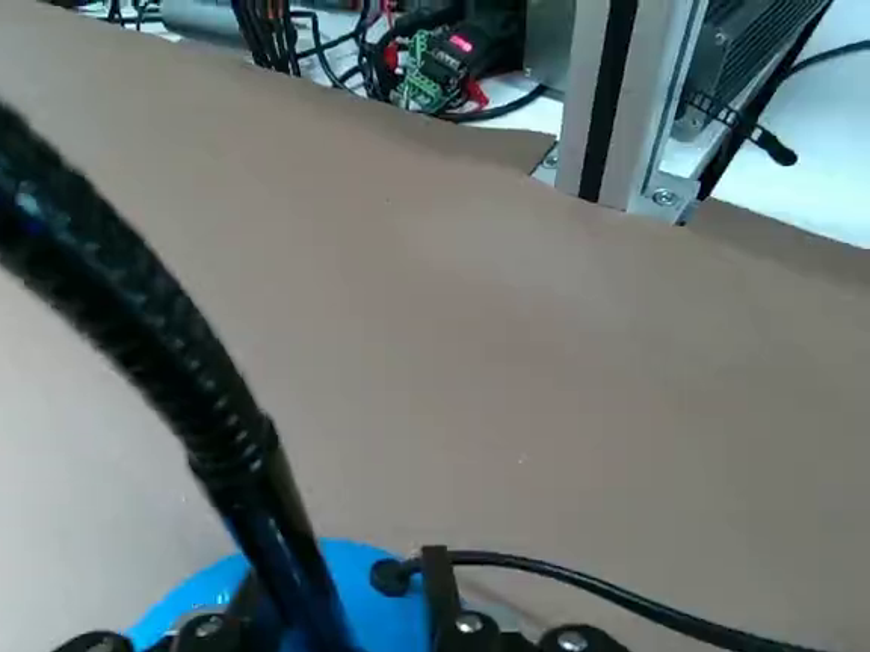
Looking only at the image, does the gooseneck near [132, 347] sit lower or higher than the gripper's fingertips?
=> higher
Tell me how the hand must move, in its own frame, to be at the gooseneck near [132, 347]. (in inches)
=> 0.6 in to the left, 2.7 in up and 3.7 in back
